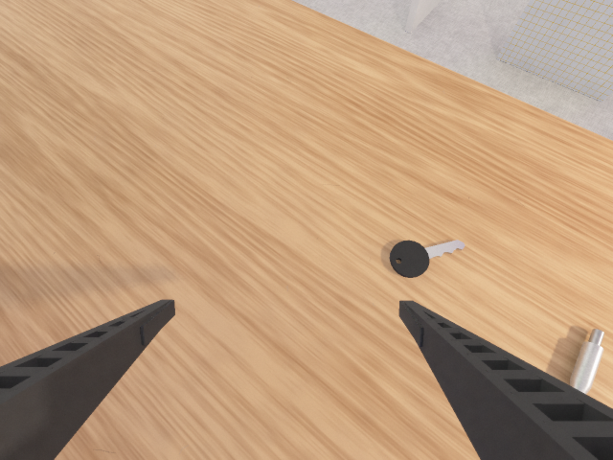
The distance from the camera to the plug at x=587, y=362 is 17 centimeters.
From the plug at x=587, y=362 to the key at x=419, y=256 it is 11 centimeters.
Subtracting the depth of the point at x=279, y=426 from that of the key at x=419, y=256 gives 3 centimeters.
